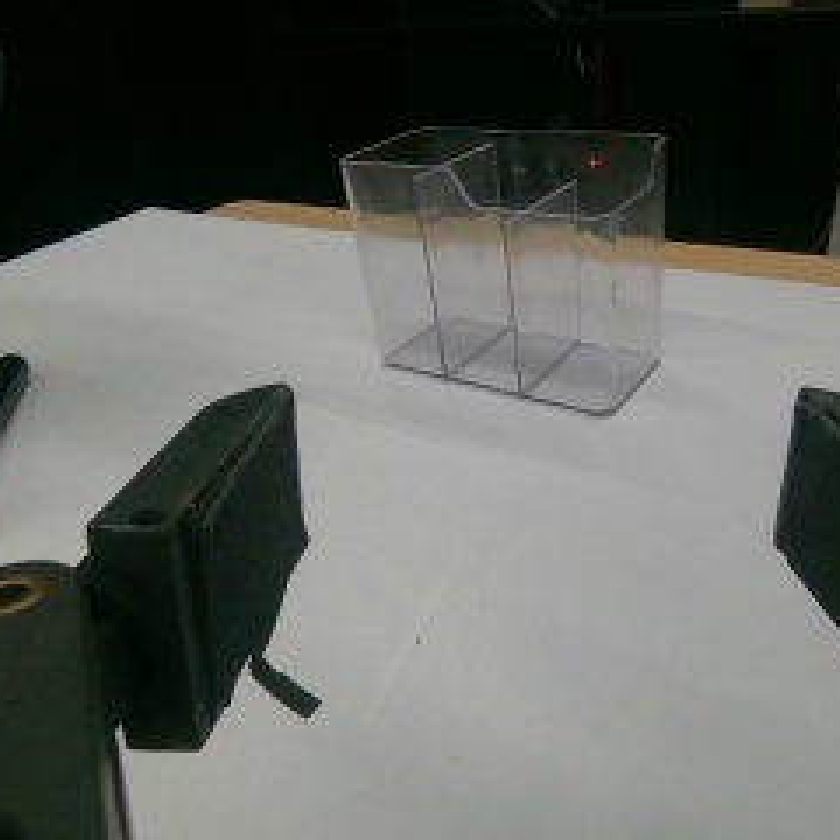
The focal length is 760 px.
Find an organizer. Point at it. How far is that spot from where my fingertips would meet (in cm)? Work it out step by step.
Where the fingertips would meet: at (541, 464), depth: about 11.2 cm
Organizer: at (505, 218), depth: about 29.2 cm
Forward = object depth - fingertip depth = 29.2 - 11.2 = 18.0 cm
Right of the fingertips: about 0.1 cm
Down from the fingertips: about -8.4 cm
Distance = sqrt(forward^2 + right^2 + down^2) = sqrt(18.0^2 + 0.1^2 + (-8.4)^2) = 19.9 cm
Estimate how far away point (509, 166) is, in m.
0.346
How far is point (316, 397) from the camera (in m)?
0.361
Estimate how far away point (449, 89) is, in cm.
156.9
